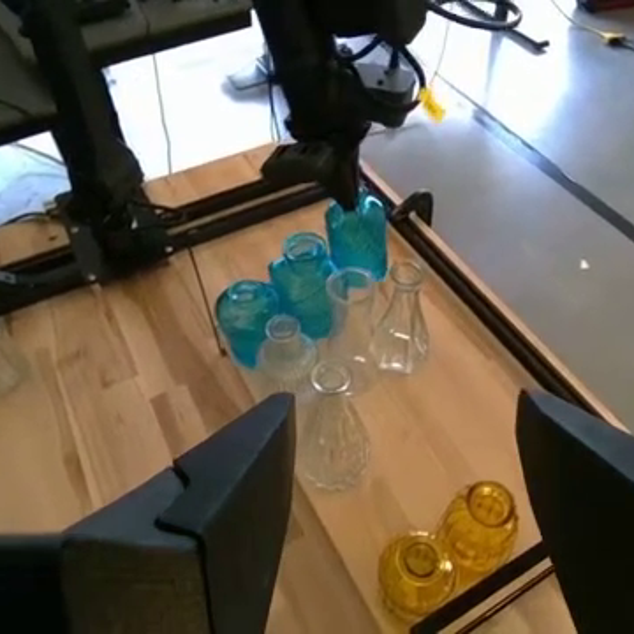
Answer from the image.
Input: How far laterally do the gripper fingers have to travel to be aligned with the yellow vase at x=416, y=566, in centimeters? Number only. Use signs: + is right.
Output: +3.3
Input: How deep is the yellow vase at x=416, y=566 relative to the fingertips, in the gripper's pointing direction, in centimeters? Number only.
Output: 22.5
